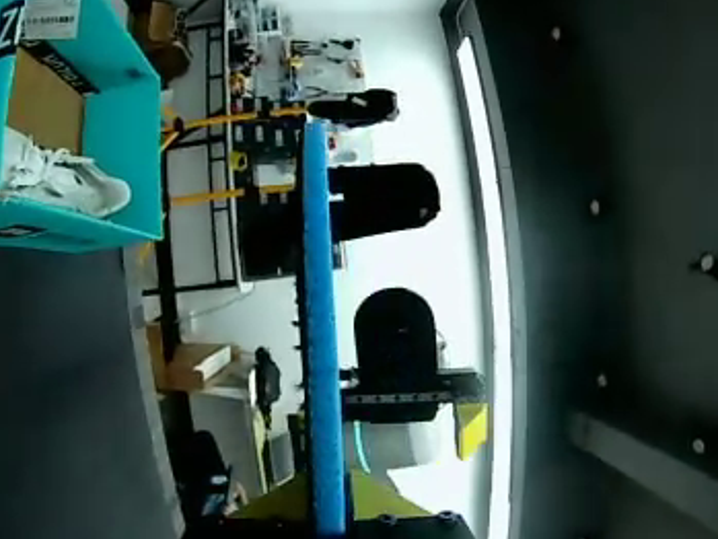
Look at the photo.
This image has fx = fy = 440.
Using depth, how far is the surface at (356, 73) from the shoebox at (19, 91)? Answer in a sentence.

The distance of the surface at (356, 73) from the shoebox at (19, 91) is about 3.27 m.

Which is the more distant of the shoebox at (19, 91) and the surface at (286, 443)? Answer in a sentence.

Looking at the shoebox at (19, 91) and the surface at (286, 443), the one further back is the surface at (286, 443).

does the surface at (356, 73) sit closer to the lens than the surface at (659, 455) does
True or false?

False.

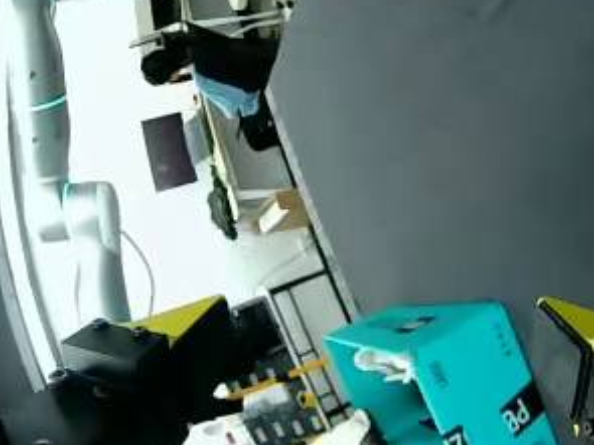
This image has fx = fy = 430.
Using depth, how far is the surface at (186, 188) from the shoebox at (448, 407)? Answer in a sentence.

The distance of the surface at (186, 188) from the shoebox at (448, 407) is about 3.21 m.

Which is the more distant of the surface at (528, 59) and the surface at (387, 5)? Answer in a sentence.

Looking at the surface at (528, 59) and the surface at (387, 5), the one further back is the surface at (387, 5).

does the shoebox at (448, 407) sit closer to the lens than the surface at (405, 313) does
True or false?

True.

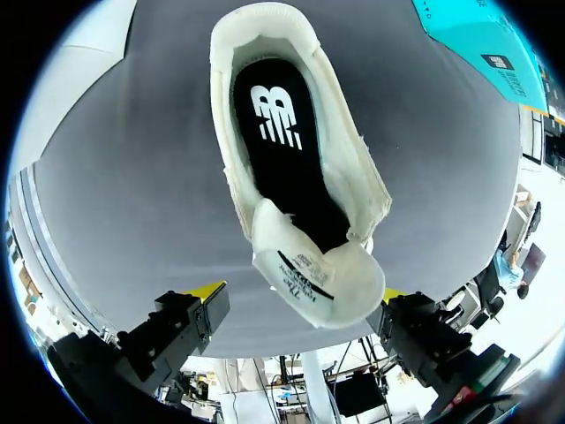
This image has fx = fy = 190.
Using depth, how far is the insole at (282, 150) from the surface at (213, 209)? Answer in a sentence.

The distance of the insole at (282, 150) from the surface at (213, 209) is about 0.11 m.

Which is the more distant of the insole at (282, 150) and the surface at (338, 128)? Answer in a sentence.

Looking at the insole at (282, 150) and the surface at (338, 128), the one further back is the insole at (282, 150).

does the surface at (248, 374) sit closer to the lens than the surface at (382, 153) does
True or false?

False.

